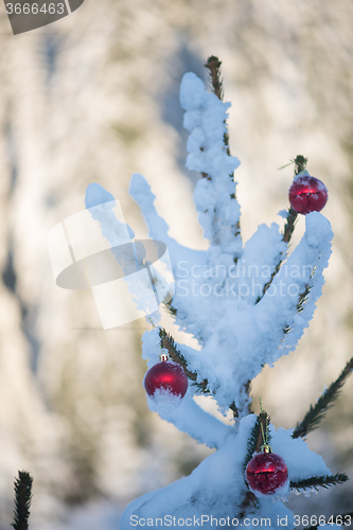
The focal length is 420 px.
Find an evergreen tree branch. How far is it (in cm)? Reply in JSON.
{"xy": [288, 223], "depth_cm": 70.3}
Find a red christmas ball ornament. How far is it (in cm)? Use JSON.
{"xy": [165, 384], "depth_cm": 51.3}
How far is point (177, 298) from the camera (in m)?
0.628
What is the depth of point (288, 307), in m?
0.570
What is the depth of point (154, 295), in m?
0.620
